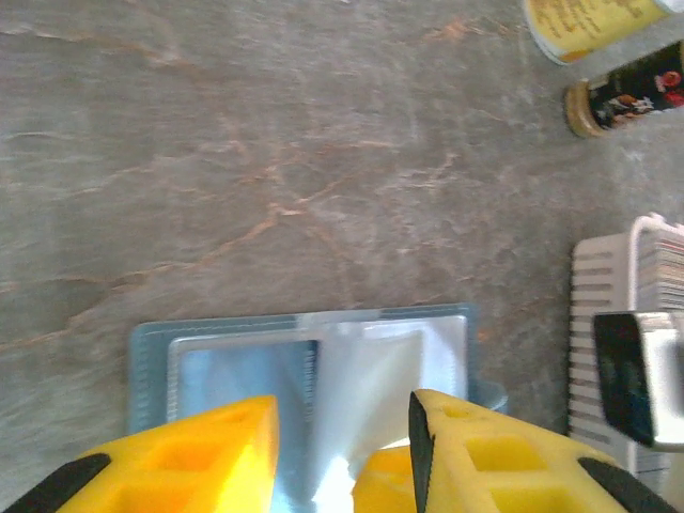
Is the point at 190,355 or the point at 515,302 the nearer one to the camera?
the point at 190,355

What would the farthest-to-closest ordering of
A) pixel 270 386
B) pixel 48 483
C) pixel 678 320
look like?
pixel 270 386
pixel 678 320
pixel 48 483

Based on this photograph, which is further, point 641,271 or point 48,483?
point 641,271

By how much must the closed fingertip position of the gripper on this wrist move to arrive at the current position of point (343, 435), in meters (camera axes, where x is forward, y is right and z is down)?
(0.071, 0.001, 0.035)

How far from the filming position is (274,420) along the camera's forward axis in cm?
9.0

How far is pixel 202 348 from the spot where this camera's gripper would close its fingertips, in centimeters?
7.2

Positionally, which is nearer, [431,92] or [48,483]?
[48,483]

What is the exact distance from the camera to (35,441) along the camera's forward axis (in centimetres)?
12.4

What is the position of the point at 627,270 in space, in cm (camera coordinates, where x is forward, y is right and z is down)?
(23.5, 16.4, 0.8)

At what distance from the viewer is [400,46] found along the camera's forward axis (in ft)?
0.69

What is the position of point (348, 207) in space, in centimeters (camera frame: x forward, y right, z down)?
(18.7, 0.5, -2.2)

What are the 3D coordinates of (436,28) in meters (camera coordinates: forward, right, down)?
(0.223, 0.053, -0.123)

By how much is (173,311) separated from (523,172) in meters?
0.21

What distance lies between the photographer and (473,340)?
222mm

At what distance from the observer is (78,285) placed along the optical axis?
0.431 ft

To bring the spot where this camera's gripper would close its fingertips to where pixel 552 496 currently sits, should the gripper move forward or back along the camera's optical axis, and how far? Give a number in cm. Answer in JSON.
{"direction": "back", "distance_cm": 3.6}

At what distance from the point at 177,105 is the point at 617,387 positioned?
184 mm

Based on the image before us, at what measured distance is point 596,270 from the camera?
25.5 centimetres

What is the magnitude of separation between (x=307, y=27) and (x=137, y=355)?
0.489ft

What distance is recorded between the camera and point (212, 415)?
0.259 feet

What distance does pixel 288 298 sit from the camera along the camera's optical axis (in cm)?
16.9

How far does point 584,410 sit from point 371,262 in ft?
0.56

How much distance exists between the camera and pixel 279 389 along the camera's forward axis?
0.16 meters

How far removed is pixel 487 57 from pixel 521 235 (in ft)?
0.35

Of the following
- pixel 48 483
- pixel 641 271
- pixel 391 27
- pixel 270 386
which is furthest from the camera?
pixel 641 271

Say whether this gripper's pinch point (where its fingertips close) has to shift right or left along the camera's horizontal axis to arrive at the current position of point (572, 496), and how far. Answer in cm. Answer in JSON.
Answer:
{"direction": "right", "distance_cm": 3.0}

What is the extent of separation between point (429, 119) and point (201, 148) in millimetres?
119
